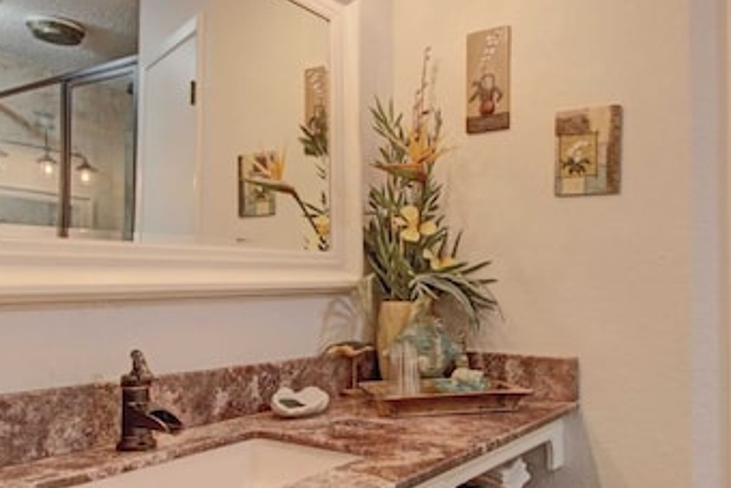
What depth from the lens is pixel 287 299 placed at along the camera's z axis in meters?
1.65

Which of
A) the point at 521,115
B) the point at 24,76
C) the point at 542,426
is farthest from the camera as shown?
the point at 521,115

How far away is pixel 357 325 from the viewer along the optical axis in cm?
187

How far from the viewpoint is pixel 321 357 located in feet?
5.56

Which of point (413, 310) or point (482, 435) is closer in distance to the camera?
point (482, 435)

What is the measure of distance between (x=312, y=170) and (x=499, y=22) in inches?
28.2

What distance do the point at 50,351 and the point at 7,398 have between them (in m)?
0.11

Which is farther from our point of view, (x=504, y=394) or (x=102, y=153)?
(x=504, y=394)

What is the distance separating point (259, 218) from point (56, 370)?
0.60 metres

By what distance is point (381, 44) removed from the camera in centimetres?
204

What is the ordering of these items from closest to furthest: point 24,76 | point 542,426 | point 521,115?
1. point 24,76
2. point 542,426
3. point 521,115

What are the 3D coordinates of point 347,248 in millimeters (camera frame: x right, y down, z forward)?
(-47, 18, 1813)

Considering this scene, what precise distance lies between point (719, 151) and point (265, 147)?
1140 millimetres

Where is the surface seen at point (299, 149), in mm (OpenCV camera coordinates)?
(-170, -246, 1727)

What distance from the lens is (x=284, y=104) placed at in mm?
1703

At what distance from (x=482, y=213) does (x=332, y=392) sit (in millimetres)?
688

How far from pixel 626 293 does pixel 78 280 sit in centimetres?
129

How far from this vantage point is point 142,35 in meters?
1.36

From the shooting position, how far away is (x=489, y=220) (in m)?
1.87

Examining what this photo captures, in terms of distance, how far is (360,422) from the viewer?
1425 millimetres

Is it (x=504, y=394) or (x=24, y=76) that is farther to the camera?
(x=504, y=394)

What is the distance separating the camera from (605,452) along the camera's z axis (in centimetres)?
163

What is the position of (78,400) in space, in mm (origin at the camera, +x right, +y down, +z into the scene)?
(-514, 287, 1149)
